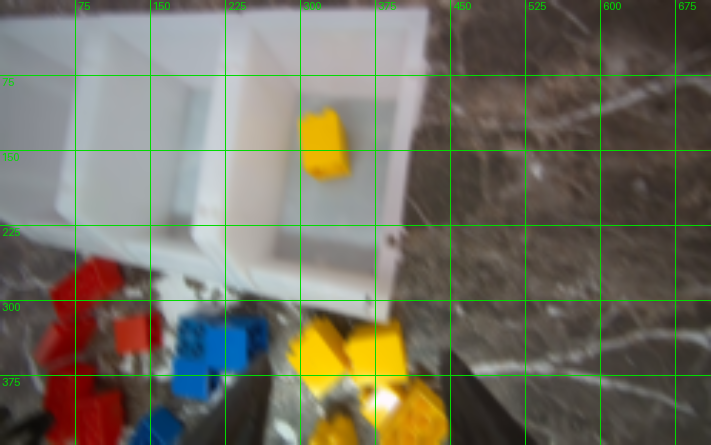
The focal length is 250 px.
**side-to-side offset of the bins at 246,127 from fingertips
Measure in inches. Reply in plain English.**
The left/right displacement of the bins at 246,127 relative to the tool tip is 2.7in left.

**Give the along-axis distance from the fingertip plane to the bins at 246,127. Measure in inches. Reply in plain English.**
In the pointing direction, the distance still to close between the jaws and the bins at 246,127 is 4.6in.

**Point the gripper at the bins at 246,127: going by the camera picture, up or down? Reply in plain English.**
Per the wrist feed, pointing the jaws at the bins at 246,127 needs a move up.

